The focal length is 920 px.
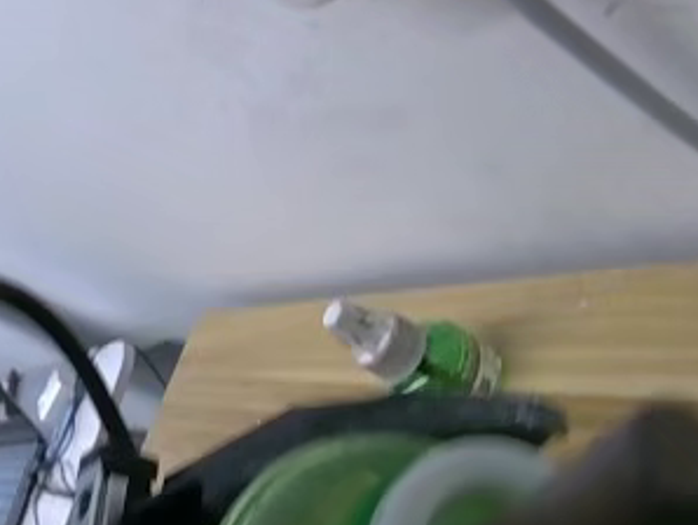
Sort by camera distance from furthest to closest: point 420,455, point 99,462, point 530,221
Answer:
point 530,221, point 99,462, point 420,455

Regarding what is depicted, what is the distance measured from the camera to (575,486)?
7.7cm

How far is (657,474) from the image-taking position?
78 mm

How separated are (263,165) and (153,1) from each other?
0.116m

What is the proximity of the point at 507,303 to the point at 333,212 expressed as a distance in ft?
0.317

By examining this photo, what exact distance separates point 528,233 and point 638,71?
133 mm

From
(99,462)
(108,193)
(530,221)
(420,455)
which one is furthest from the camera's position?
(108,193)

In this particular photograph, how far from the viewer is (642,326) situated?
35.2cm

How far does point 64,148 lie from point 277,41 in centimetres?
22.8

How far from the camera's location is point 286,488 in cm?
9.1

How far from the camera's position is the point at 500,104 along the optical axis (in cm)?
32.3

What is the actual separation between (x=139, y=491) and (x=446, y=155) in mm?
241

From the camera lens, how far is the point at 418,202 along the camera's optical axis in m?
0.420

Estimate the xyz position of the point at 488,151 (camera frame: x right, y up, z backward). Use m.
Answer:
(0.050, 0.040, -0.355)

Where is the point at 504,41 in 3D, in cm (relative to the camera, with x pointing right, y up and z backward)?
(4.4, 6.4, -28.9)

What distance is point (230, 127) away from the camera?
0.415 metres

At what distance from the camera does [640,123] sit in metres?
0.305

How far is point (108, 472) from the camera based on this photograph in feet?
0.505

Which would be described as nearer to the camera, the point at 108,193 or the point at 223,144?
the point at 223,144

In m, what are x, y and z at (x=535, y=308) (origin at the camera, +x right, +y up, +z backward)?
(0.077, -0.020, -0.404)

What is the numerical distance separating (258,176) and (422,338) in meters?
0.124

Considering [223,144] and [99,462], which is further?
[223,144]

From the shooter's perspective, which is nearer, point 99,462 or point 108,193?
point 99,462
